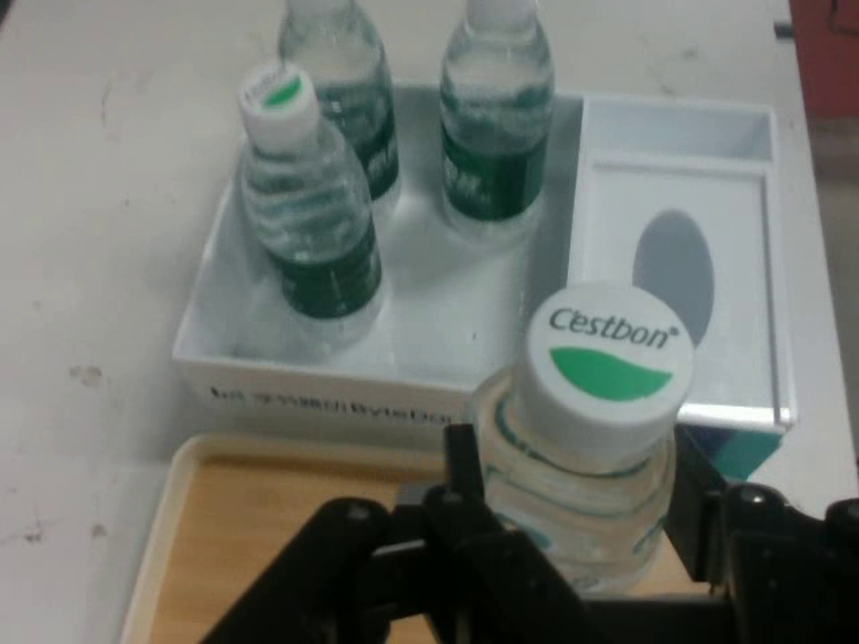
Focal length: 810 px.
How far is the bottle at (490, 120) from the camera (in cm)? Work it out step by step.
Physical size: about 5.7 cm
Endpoints: (442, 120), (549, 120)
Apparent size = 549 - 442 = 107 px
Distance = focal length * physical size / apparent size = 810 * 5.7 / 107 = 43.1 cm
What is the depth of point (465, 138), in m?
0.431
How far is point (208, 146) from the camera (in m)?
0.569
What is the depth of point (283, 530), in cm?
43.5
